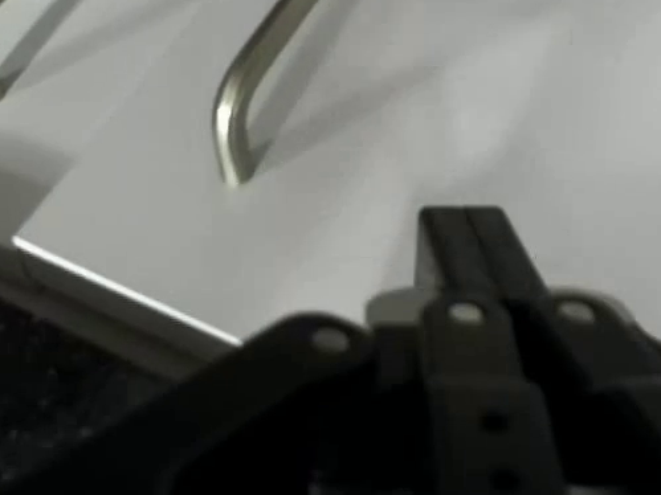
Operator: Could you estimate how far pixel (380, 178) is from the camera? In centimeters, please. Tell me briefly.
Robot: 22.2 centimetres.
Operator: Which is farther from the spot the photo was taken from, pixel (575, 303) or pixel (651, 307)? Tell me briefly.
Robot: pixel (651, 307)
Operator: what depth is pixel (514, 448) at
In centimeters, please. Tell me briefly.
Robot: Maybe 9.6 centimetres.
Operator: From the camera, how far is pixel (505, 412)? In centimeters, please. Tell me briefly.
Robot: 10.2 centimetres.
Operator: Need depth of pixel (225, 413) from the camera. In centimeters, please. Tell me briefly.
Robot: It's roughly 10.7 centimetres from the lens.
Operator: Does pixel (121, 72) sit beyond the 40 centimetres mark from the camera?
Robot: no
